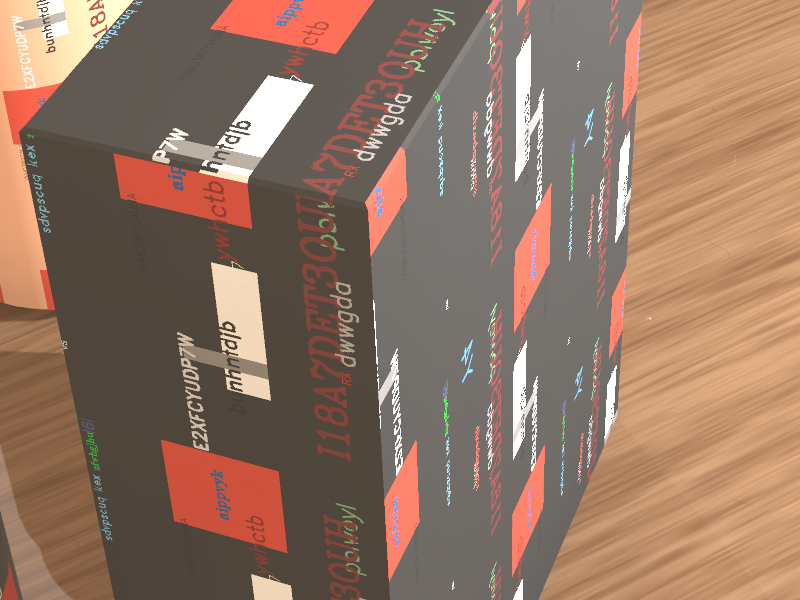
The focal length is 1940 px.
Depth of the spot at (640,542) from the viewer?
roughly 522 mm
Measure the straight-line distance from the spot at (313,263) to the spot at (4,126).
roughly 251 mm
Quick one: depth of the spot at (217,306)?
roughly 333 mm
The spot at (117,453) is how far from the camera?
roughly 371 mm
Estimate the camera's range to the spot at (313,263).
roughly 317 mm
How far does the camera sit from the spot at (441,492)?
roughly 387 mm
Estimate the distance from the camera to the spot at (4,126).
roughly 544 mm
